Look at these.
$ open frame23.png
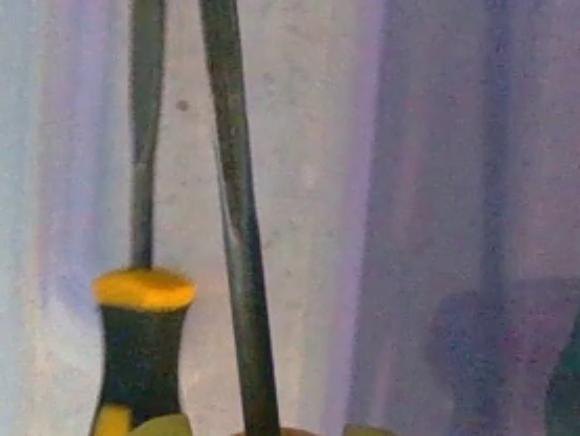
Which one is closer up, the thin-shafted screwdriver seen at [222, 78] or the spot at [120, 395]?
The thin-shafted screwdriver seen at [222, 78].
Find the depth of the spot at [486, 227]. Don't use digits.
Nineteen centimetres.
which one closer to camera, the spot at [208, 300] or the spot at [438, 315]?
The spot at [438, 315].
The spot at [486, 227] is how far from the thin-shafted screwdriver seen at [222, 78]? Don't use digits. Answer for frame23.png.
Twelve centimetres.
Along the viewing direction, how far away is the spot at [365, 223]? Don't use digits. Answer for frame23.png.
Twenty-one centimetres.
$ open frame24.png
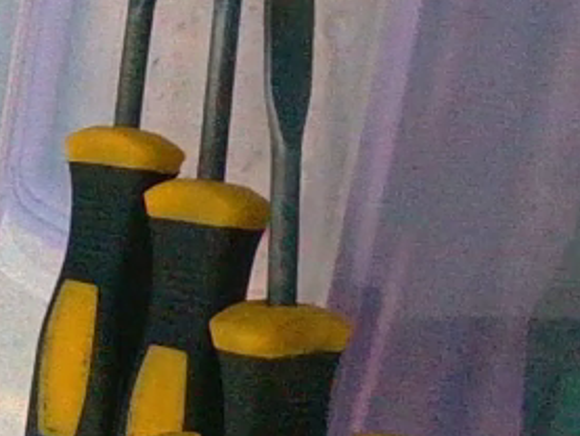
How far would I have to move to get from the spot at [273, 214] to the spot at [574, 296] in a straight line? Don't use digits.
Seven centimetres.
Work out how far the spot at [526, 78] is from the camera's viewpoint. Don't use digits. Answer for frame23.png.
Eighteen centimetres.
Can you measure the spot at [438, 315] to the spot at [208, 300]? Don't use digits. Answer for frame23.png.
Seven centimetres.
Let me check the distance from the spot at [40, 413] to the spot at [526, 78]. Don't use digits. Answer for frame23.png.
Nineteen centimetres.
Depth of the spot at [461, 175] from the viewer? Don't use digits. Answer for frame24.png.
Eighteen centimetres.
